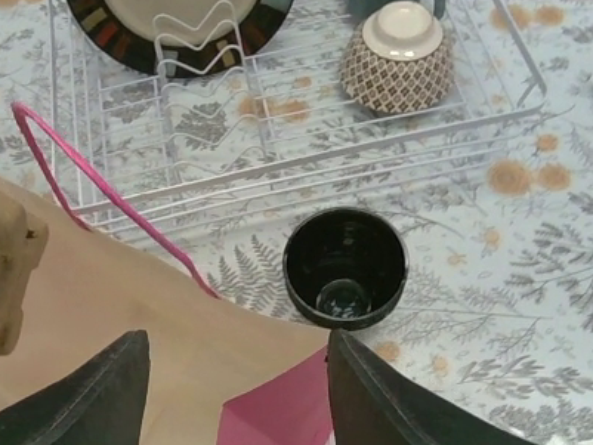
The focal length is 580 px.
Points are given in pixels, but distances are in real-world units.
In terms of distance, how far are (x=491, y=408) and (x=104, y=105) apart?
50.1 cm

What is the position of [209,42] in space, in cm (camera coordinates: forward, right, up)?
(61.9, -9.3, 18.8)

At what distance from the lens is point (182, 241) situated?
564 millimetres

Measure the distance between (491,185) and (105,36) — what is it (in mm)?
408

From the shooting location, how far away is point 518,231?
55.2 cm

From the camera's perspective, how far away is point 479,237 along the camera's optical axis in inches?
21.67

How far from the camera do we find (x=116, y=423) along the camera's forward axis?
0.352 feet

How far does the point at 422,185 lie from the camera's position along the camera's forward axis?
57.9 centimetres

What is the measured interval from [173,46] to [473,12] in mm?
331

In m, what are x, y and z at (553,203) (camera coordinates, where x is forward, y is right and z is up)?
(0.563, 0.237, 0.016)

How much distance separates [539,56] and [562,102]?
0.061 metres

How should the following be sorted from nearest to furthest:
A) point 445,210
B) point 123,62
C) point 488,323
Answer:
point 488,323
point 445,210
point 123,62

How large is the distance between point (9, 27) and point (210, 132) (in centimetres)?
32.1

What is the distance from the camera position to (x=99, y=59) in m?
0.680

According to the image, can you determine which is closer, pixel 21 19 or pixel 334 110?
pixel 334 110

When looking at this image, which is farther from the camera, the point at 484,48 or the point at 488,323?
the point at 484,48

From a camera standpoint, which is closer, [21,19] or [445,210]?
[445,210]

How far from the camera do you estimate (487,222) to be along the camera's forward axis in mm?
557

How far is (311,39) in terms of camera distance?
0.673 meters

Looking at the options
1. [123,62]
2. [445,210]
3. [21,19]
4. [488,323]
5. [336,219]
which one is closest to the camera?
[336,219]

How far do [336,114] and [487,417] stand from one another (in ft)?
1.078

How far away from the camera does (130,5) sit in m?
0.578

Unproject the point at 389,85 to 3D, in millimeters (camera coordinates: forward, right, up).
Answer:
(573, 87, 129)
